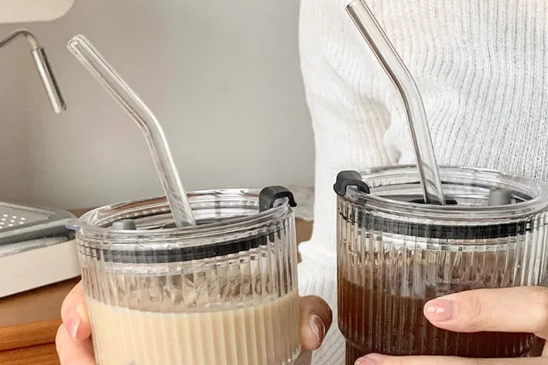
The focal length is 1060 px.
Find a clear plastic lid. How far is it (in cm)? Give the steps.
Position in the image: (183, 243)
Opposite edges: (78, 240), (290, 213)
Size in pixels = sqrt((290 - 78)**2 + (240 - 213)**2) = 214 px
Physical size ~ 8.6 cm
Depth = focal length * physical size / size in pixels = 1060 * 8.6 / 214 = 42.6 cm
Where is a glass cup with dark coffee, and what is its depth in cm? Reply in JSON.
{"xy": [421, 273], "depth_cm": 42.9}
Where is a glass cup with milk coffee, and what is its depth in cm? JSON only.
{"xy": [200, 352], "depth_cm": 42.8}
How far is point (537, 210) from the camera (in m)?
0.427
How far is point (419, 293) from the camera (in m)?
0.433
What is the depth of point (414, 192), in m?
0.474
